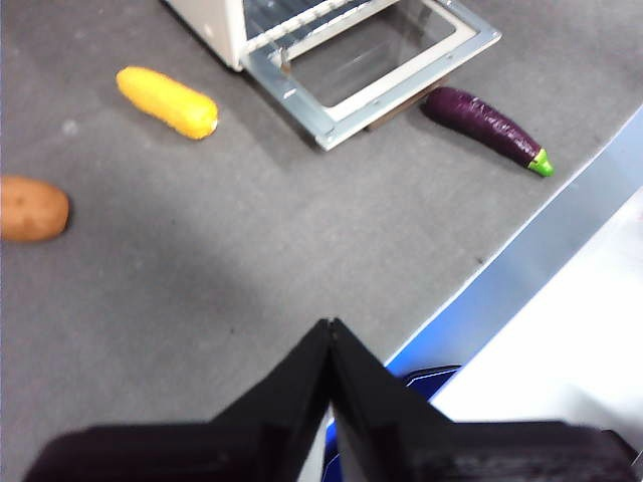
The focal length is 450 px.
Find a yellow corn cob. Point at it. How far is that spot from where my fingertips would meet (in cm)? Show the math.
Where the fingertips would meet: pixel (332, 351), depth ≈ 12.3 cm
Yellow corn cob: pixel (157, 94), depth ≈ 50.3 cm
Ahead = object depth - fingertip depth = 50.3 - 12.3 = 38.0 cm
Right of the fingertips ≈ -19.0 cm
Down from the fingertips ≈ -19.1 cm
Straight-line distance = √(ahead² + right² + down²) = √(38.0² + (-19.0)² + (-19.1)²) = 46.6 cm
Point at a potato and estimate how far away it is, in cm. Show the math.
Location: (34, 213)
Opposite edges: (33, 240), (35, 180)
Span in pixels = √((35 - 33)² + (240 - 180)²) = 60 px
Real span ≈ 5.6 cm
Distance from the camera = focal length · real span / span in pixels = 450 · 5.6 / 60 = 42.0 cm
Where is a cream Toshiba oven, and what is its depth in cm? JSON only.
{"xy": [340, 62], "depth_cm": 58.7}
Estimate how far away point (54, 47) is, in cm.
56.5
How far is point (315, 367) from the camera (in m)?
0.099
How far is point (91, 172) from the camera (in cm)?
49.5
